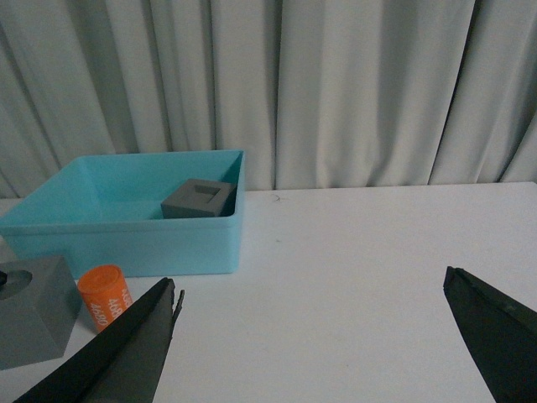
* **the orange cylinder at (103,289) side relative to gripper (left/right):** Left.
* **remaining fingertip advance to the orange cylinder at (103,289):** 18.3 centimetres.
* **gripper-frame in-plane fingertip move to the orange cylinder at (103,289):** Left: 18.4 centimetres and down: 18.3 centimetres.
